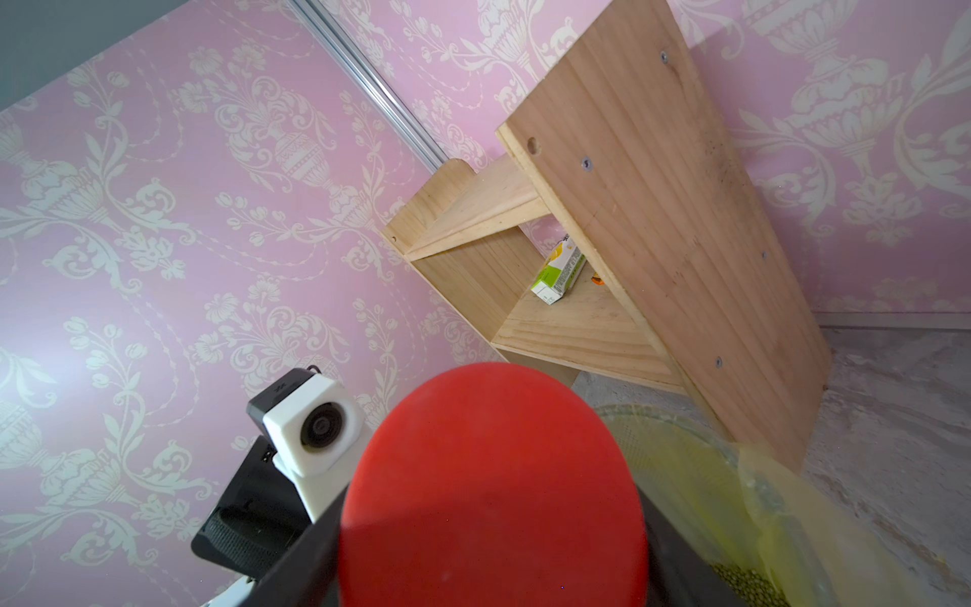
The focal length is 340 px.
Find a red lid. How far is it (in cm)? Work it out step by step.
Position in the image: (493, 504)
Edge pixels: (350, 485), (633, 484)
Size in pixels = √((633 − 350)² + (485 − 484)²) = 283 px
Real size ≈ 6.0 cm
Distance = focal length × real size ÷ size in pixels = 340 × 6.0 ÷ 283 = 7.2 cm
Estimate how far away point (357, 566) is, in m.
0.064
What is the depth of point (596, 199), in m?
0.239
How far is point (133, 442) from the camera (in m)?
0.525
